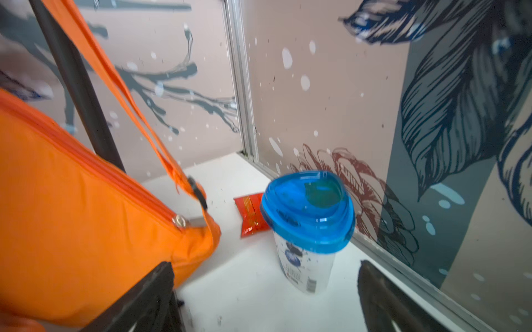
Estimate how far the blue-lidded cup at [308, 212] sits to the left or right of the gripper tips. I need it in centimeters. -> Right: 4.1 cm
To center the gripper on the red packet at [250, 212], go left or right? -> Left
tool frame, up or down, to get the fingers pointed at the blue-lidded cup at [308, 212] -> Down
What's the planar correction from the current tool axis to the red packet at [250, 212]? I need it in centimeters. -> Left: 2.4 cm, then down: 11.6 cm
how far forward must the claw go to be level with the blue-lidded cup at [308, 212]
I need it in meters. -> Approx. 0.080 m
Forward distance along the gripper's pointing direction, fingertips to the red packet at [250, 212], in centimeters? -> Approx. 17.9 cm
